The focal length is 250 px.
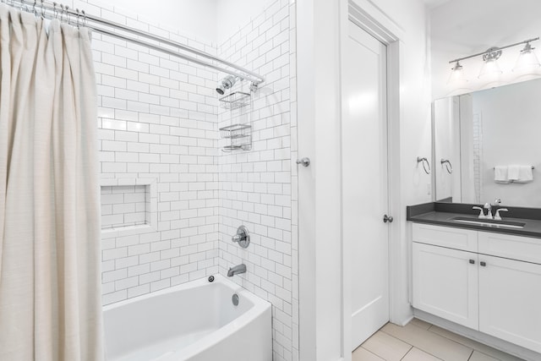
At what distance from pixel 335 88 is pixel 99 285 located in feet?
5.22

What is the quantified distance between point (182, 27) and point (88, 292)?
6.55ft

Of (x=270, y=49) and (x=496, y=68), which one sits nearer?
(x=270, y=49)

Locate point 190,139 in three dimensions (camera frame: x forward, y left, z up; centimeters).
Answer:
(209, 67, 35)

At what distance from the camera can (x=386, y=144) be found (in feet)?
7.47

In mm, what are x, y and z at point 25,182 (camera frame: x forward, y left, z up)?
(923, 910, -6)

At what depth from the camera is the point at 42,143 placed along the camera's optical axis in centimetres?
94

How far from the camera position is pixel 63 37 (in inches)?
40.1

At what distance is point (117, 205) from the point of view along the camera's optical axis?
1.78 metres

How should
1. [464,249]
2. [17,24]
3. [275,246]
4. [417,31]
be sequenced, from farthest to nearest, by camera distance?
1. [417,31]
2. [464,249]
3. [275,246]
4. [17,24]

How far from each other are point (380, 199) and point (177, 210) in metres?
1.77

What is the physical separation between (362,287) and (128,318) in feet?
5.75

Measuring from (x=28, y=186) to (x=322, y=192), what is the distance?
1.32 meters

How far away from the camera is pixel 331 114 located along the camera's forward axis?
59.7 inches

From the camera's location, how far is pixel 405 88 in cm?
228

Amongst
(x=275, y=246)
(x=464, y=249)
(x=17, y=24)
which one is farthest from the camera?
(x=464, y=249)

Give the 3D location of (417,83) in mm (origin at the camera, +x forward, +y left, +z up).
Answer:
(2457, -1452, 962)

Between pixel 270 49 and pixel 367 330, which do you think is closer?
pixel 270 49

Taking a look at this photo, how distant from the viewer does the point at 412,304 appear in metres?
2.31

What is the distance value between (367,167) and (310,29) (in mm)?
1178

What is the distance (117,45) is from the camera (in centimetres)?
173

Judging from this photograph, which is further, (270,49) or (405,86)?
(405,86)

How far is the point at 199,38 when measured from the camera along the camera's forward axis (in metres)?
2.13
